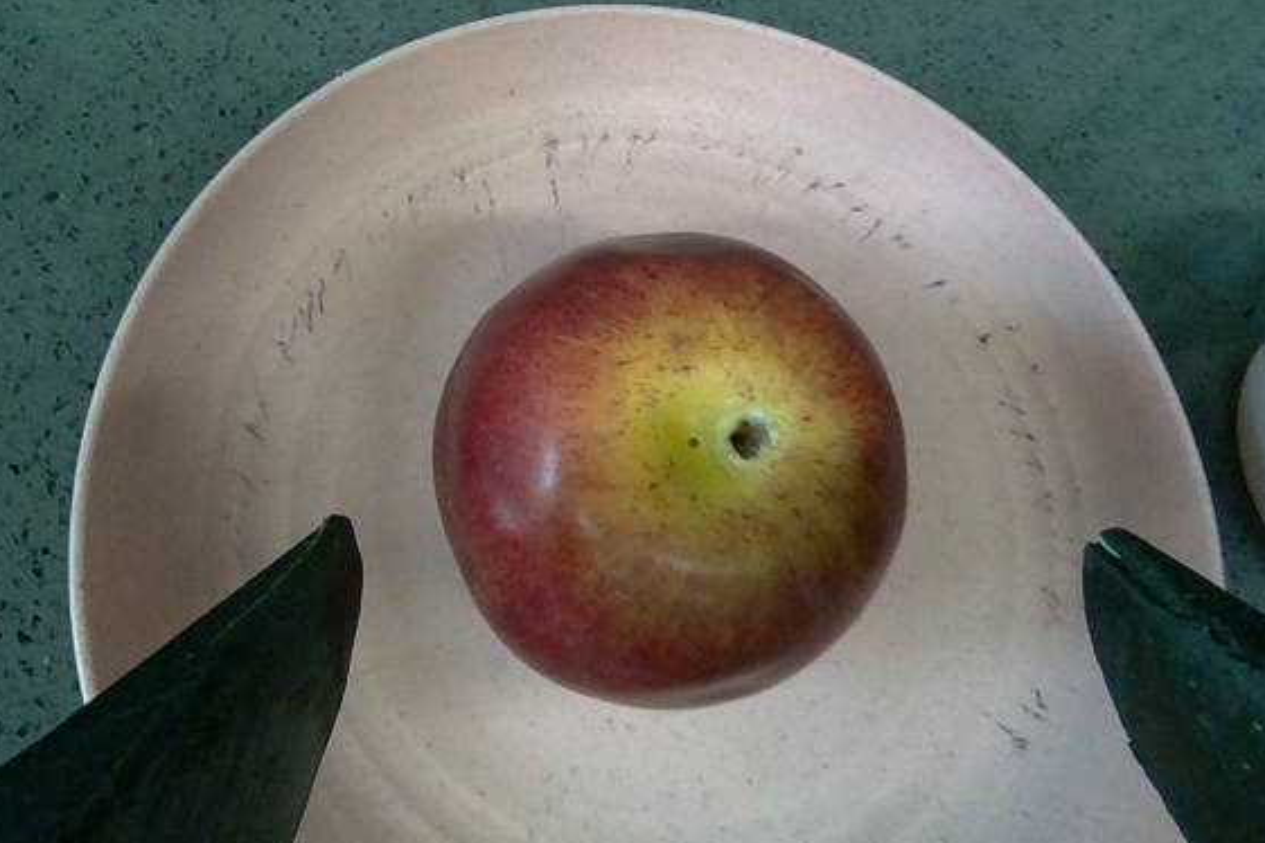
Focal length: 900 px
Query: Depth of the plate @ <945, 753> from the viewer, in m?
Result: 0.18 m
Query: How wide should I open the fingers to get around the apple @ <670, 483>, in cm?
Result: 7 cm
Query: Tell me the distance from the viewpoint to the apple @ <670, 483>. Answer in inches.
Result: 5 in
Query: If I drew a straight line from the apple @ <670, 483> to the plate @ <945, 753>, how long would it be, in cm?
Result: 11 cm
